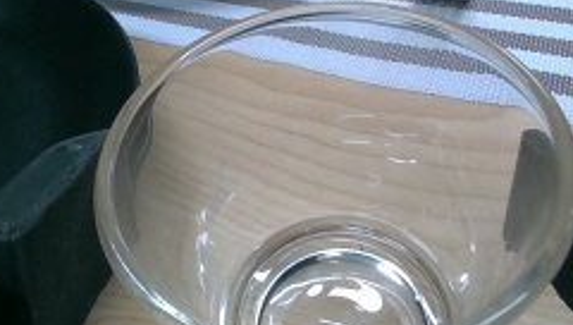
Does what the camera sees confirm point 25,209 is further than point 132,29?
No

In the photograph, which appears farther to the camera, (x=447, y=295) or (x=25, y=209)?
(x=447, y=295)

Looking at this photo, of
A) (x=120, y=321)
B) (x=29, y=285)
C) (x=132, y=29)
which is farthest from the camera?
(x=132, y=29)

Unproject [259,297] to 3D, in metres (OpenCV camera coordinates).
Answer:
(-0.007, 0.034, 0.136)

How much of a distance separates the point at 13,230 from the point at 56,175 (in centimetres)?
1.4

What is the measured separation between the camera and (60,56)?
20.2 centimetres

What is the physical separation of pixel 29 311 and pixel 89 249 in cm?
1.5

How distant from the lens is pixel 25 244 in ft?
0.212

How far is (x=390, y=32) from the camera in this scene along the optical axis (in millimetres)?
103

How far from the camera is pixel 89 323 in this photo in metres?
0.159

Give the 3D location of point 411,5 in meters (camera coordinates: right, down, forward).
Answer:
(0.059, -0.073, 0.239)

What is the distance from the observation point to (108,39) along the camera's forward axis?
0.186 meters

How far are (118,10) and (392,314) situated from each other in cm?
21.3

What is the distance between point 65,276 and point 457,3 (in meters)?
0.216

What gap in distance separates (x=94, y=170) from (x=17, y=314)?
0.024 metres

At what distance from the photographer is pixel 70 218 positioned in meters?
0.075

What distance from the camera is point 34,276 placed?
0.219 feet

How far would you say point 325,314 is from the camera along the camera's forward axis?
0.132 m

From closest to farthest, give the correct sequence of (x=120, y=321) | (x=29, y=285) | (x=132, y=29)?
1. (x=29, y=285)
2. (x=120, y=321)
3. (x=132, y=29)

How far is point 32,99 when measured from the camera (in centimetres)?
19.8

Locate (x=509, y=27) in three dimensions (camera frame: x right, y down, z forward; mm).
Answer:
(96, -58, 221)

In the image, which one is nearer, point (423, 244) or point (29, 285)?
point (29, 285)

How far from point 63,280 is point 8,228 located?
0.041ft
